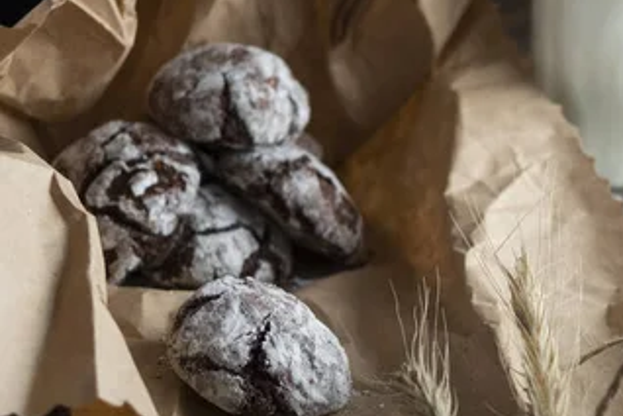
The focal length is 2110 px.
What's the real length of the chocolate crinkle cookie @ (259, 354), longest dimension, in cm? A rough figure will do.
5
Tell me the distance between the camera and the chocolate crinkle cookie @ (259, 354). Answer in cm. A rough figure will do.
51
